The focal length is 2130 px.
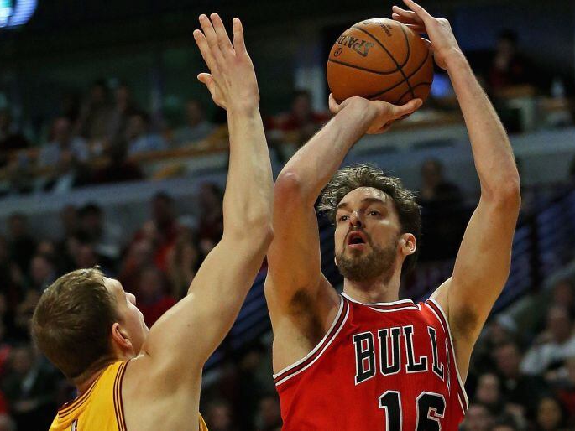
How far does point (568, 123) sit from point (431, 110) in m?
1.83

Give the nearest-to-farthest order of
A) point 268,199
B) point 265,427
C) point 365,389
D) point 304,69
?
point 268,199
point 365,389
point 265,427
point 304,69

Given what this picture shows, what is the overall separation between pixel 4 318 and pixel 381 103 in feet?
46.7

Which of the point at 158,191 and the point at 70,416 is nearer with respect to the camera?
the point at 70,416

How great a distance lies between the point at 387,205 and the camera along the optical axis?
7.78m

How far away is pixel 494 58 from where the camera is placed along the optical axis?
24.0 metres

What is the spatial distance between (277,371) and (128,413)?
1.31m

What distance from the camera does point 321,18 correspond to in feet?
95.8

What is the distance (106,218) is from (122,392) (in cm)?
1900

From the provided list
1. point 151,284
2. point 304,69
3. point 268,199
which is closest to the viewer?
point 268,199

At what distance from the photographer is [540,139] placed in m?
21.5

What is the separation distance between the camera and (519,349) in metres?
16.7

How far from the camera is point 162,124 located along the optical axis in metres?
27.8

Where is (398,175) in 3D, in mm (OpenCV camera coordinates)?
(1085, -390, 20851)

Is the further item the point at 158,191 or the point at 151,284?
the point at 158,191

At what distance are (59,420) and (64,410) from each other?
35 mm

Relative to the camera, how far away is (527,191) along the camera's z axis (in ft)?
66.6

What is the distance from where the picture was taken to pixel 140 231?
22.1 metres

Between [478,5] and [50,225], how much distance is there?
21.3 feet

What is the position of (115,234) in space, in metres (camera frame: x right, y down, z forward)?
(-1.94, 0.21, 23.94)

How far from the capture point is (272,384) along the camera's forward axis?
18156mm

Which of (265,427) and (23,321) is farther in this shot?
(23,321)

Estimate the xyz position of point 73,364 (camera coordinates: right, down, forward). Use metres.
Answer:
(-0.63, 0.44, 6.30)
